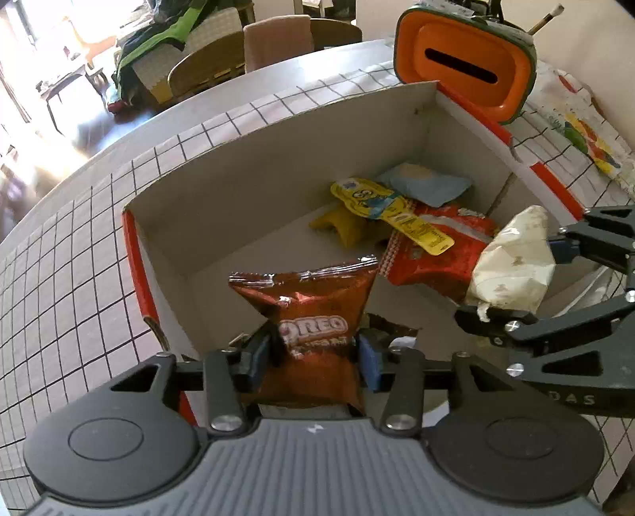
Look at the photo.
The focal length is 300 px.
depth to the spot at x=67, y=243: 29.8 cm.
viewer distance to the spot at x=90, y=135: 184.9 cm.
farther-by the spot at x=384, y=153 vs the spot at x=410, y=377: 18.3 cm.
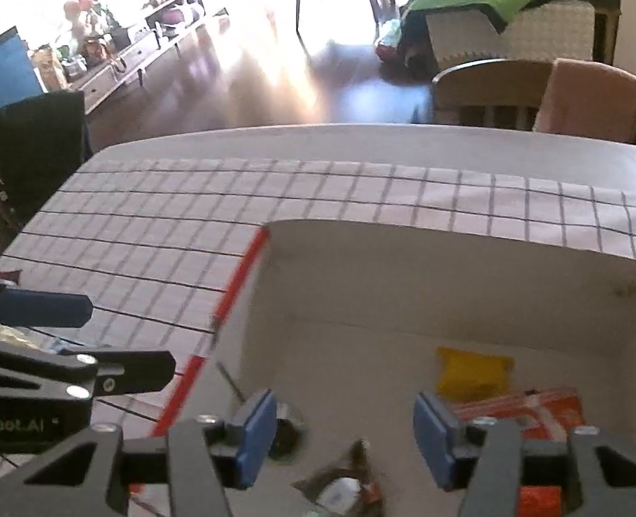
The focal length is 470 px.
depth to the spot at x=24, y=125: 106.1 cm.
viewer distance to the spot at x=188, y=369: 25.3 cm.
